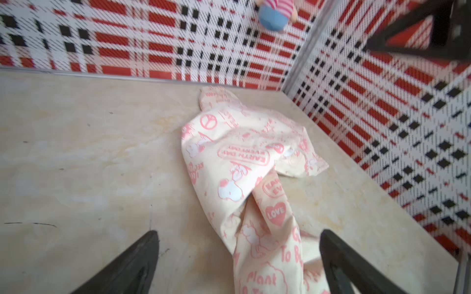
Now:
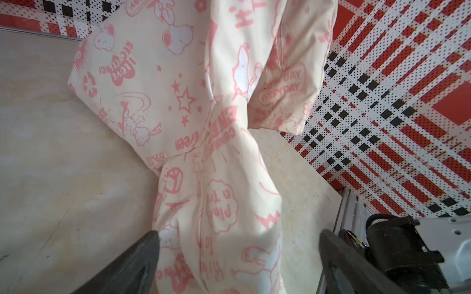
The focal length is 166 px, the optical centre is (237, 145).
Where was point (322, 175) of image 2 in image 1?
[423, 225]
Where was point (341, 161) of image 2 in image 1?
[454, 213]
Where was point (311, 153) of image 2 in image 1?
[404, 195]
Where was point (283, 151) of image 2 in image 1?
[368, 189]
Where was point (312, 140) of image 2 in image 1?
[405, 181]
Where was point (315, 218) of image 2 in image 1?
[422, 283]
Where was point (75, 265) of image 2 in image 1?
[206, 269]
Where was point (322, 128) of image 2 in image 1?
[422, 167]
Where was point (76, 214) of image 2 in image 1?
[203, 225]
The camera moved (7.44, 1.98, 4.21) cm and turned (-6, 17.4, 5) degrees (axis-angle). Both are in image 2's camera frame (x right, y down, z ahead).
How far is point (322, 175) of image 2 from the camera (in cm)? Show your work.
Same point in image 1: (423, 225)
Lens distortion: small
With the camera's turn undone = (423, 225) rotated by (6, -17.4, -5) degrees = (336, 179)
Disparity in x = 336 − 322 = 14 px
Pixels from centre = 336 − 237 = 99 px
Depth = (focal length × move right − pixels from centre × move ahead) ÷ disparity = (166 × 7.44 − 99 × 4.21) ÷ 14 = (1235.04 − 416.79) ÷ 14 = 818.25 ÷ 14 = 58.4 cm
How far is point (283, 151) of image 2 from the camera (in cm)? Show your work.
Same point in image 1: (368, 189)
Lens distortion: small
With the camera's turn undone = (368, 189) rotated by (6, -17.4, -5) degrees = (301, 158)
Disparity in x = 301 − 283 = 18 px
Pixels from centre = 301 − 237 = 64 px
Depth = (focal length × move right − pixels from centre × move ahead) ÷ disparity = (166 × 7.44 − 64 × 4.21) ÷ 18 = (1235.04 − 269.44) ÷ 18 = 965.6 ÷ 18 = 53.6 cm
